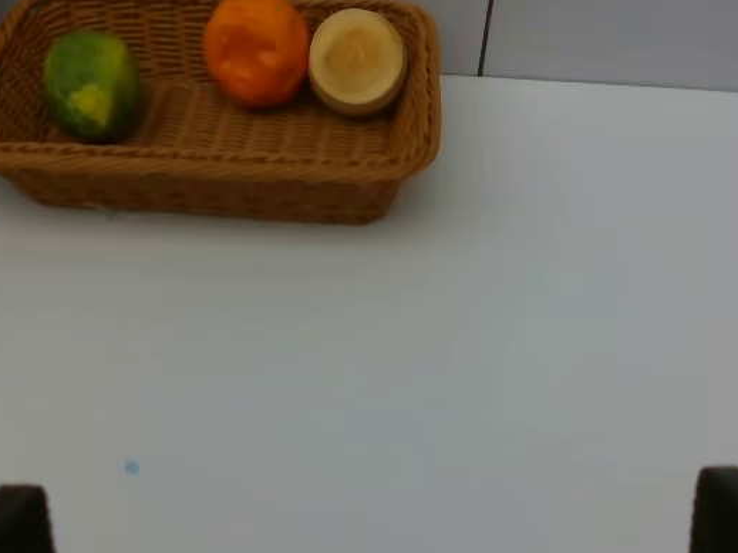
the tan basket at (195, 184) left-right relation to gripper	left
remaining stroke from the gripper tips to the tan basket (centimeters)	39.8
